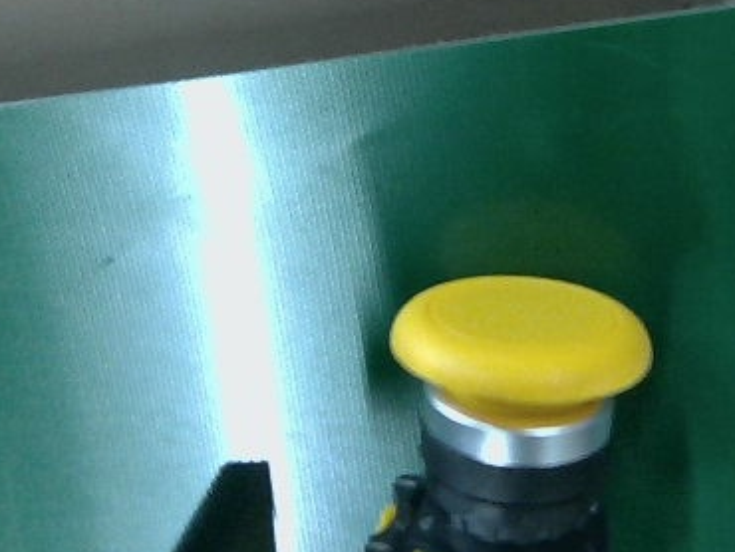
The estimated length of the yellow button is 4 cm.
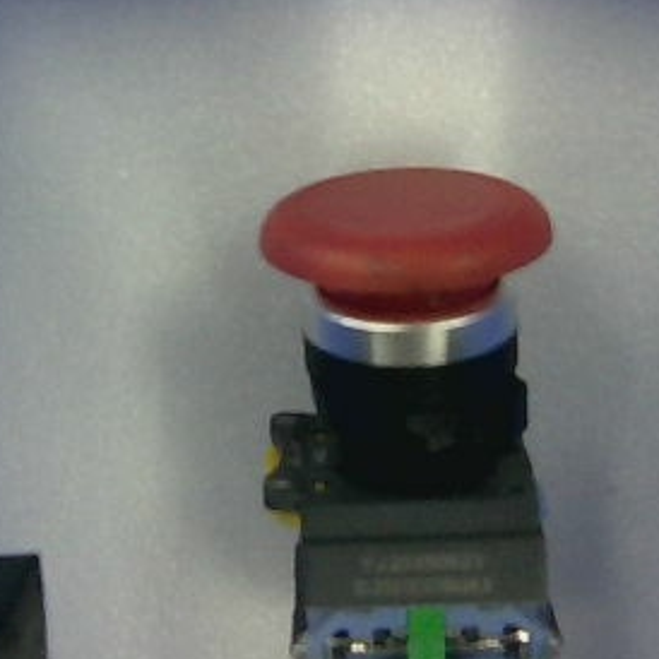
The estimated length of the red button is 4 cm.
